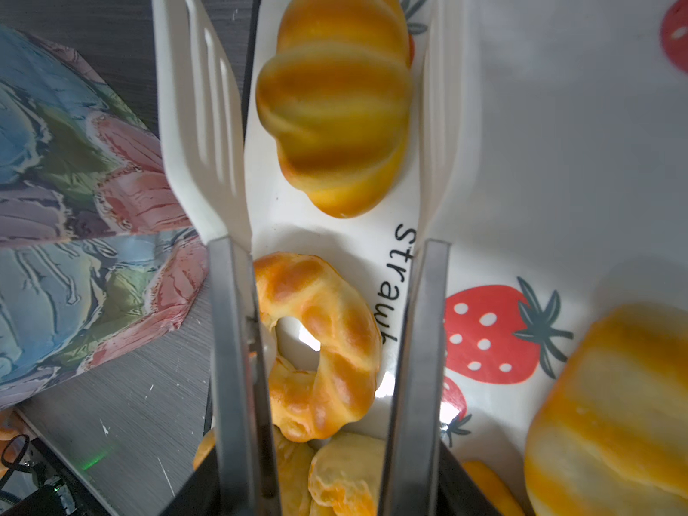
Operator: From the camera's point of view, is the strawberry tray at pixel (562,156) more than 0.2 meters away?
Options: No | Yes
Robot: No
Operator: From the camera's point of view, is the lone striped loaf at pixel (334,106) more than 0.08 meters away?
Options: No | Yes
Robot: Yes
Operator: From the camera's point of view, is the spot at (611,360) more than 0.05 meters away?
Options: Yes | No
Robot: Yes
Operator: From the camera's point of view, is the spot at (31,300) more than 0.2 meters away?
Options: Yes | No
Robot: No
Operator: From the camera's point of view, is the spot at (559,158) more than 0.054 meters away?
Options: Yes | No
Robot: Yes
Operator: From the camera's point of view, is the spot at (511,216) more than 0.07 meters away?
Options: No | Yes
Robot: Yes
